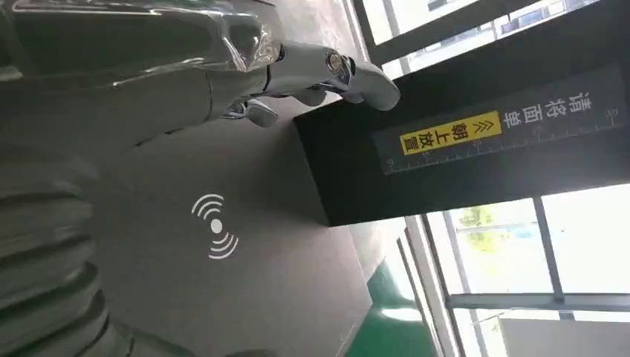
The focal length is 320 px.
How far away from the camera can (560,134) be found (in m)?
0.268

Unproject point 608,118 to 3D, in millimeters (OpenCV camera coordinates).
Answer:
(230, -49, 251)

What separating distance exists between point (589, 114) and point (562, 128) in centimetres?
2.0

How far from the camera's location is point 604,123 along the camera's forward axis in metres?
0.253

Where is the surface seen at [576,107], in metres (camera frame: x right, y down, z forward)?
(0.211, -0.060, 0.259)

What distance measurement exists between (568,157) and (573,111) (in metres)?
0.039

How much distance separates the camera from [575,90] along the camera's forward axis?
0.840 ft

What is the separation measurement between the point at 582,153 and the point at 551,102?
5.0 centimetres

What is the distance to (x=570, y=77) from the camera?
0.255 m

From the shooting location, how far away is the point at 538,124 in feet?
0.898

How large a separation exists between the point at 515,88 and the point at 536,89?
0.015 meters

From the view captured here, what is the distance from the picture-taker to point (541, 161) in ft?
0.919

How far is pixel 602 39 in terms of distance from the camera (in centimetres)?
24.1

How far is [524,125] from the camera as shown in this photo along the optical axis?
279mm

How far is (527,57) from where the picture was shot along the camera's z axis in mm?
265

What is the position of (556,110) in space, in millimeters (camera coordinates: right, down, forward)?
(199, -59, 265)

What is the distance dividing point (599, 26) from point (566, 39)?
2.0 centimetres

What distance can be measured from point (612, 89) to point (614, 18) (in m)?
0.052
